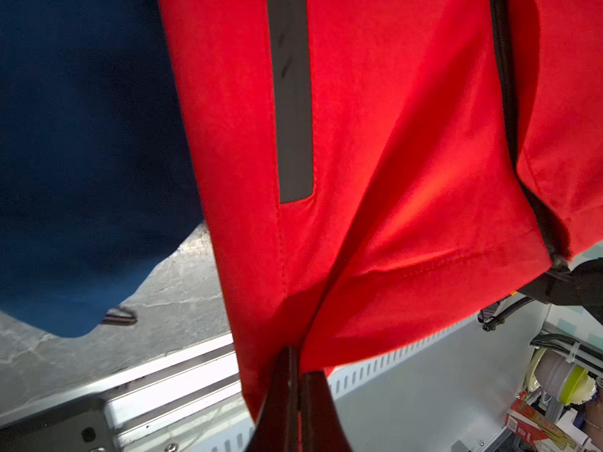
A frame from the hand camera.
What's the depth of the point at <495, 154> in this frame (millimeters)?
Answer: 144mm
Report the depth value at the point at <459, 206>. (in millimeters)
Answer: 136mm
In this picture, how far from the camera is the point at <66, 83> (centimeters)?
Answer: 10.4cm
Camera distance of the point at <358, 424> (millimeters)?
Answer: 318mm
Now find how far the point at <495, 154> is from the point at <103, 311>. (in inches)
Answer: 9.2in
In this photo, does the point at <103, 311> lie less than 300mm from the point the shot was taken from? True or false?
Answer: true
